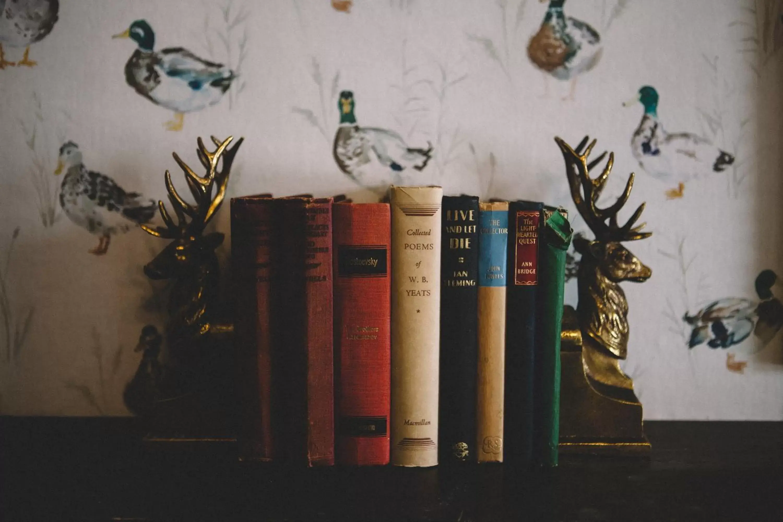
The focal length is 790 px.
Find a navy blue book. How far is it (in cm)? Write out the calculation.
Location: (459, 329)
Opposite edges: (459, 461), (461, 196)
Size in pixels = √((461 - 459)² + (461 - 196)²) = 265 px
Real size ≈ 19.4 cm
Distance from the camera = focal length × real size / size in pixels = 790 × 19.4 / 265 = 57.8 cm
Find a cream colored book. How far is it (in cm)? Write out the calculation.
Location: (416, 325)
Opposite edges: (413, 466), (416, 189)
Size in pixels = √((416 - 413)² + (466 - 189)²) = 277 px
Real size ≈ 20.1 cm
Distance from the camera = focal length × real size / size in pixels = 790 × 20.1 / 277 = 57.3 cm
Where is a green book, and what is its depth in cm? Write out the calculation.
Location: (550, 336)
Opposite edges: (545, 466), (554, 210)
Size in pixels = √((554 - 545)² + (466 - 210)²) = 256 px
Real size ≈ 18.9 cm
Distance from the camera = focal length × real size / size in pixels = 790 × 18.9 / 256 = 58.3 cm
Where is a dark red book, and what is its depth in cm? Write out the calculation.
Location: (319, 332)
Opposite edges: (319, 200), (321, 463)
Size in pixels = √((321 - 319)² + (463 - 200)²) = 263 px
Real size ≈ 19.0 cm
Distance from the camera = focal length × real size / size in pixels = 790 × 19.0 / 263 = 57.1 cm
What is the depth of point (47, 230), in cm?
70.2
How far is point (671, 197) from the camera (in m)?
0.694
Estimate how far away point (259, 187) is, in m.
0.694
